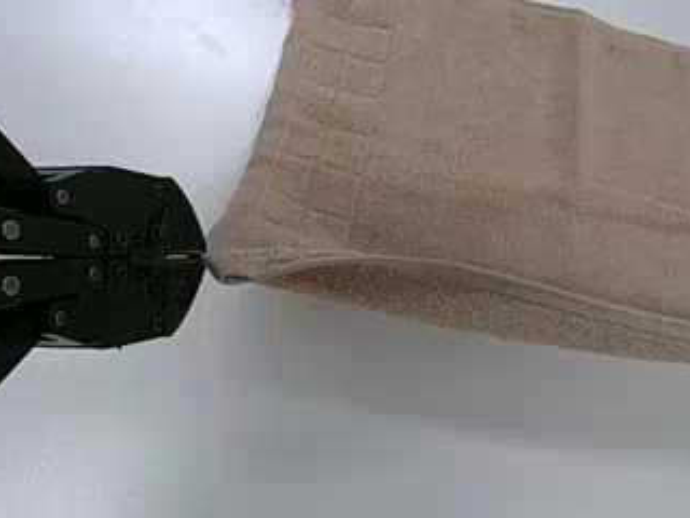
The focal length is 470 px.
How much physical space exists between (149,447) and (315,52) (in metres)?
0.263

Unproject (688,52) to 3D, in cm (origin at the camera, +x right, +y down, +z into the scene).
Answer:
(28.2, -16.9, 36.9)

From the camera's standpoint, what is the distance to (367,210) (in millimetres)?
291

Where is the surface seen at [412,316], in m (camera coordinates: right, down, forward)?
(0.040, 0.033, 0.273)

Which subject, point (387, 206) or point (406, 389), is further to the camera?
point (387, 206)

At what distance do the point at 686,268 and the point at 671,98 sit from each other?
144mm

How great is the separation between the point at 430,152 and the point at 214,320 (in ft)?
0.566

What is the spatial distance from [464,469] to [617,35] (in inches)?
13.85

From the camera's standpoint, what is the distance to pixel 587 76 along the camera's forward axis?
0.345 metres

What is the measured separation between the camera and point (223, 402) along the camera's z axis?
0.806 feet

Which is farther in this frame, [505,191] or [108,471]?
[505,191]

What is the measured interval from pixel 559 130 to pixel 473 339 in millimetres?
166

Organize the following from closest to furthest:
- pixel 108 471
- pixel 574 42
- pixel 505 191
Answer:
pixel 108 471, pixel 505 191, pixel 574 42

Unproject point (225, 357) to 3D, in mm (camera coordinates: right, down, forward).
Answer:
(-64, 53, 253)

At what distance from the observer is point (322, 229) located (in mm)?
284

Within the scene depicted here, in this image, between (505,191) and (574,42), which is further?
(574,42)

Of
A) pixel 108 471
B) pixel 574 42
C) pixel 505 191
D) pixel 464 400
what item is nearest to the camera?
pixel 108 471

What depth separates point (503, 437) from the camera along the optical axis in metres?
0.259

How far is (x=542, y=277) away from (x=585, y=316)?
0.035m

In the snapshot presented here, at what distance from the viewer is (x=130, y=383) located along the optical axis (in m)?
0.242

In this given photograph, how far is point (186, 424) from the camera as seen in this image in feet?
0.787

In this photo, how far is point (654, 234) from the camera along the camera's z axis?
1.004 feet

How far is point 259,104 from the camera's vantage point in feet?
0.988
